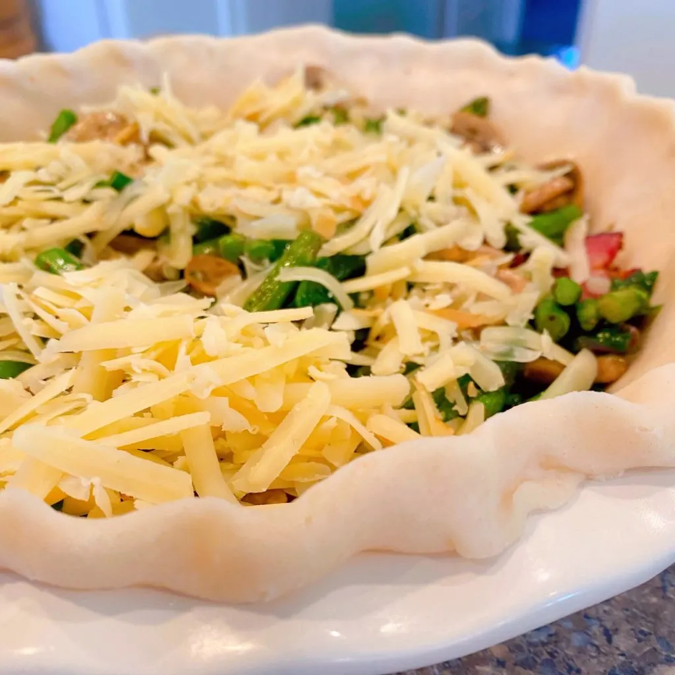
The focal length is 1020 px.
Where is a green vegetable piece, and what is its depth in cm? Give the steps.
Pixel: (289, 259)
Edge pixels: (254, 311), (316, 233)
Size in pixels = sqrt((316 - 254)**2 + (311 - 233)**2) = 100 px
True size ~ 3.1 cm
Depth = focal length * true size / size in pixels = 1020 * 3.1 / 100 = 31.6 cm
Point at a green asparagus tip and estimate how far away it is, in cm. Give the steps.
Pixel: (623, 304)
Edge pixels: (599, 311), (648, 296)
Size in pixels = sqrt((648 - 599)**2 + (311 - 296)**2) = 51 px
True size ~ 1.6 cm
Depth = focal length * true size / size in pixels = 1020 * 1.6 / 51 = 32.0 cm
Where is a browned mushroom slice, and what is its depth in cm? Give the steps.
Pixel: (104, 129)
Edge pixels: (71, 128), (138, 130)
Size in pixels = sqrt((138 - 71)**2 + (130 - 128)**2) = 67 px
True size ~ 2.6 cm
Depth = focal length * true size / size in pixels = 1020 * 2.6 / 67 = 39.6 cm
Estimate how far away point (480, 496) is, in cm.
23.4
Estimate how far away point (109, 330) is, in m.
0.275
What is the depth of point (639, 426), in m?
0.243
